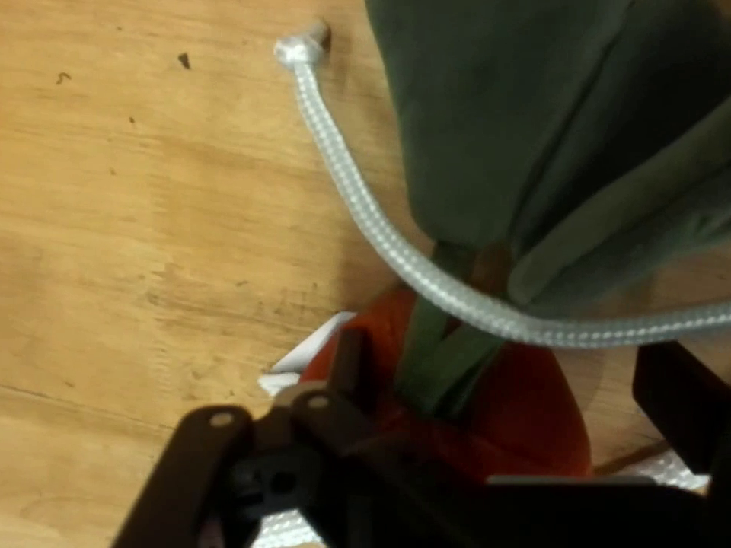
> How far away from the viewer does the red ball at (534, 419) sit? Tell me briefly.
It's 142 millimeters away.
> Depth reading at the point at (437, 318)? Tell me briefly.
Roughly 141 millimeters.
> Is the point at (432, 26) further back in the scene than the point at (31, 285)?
No.
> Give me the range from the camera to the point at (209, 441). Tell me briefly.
Estimated at 104 millimeters.
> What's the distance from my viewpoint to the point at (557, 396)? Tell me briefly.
Somewhere near 149 millimeters.
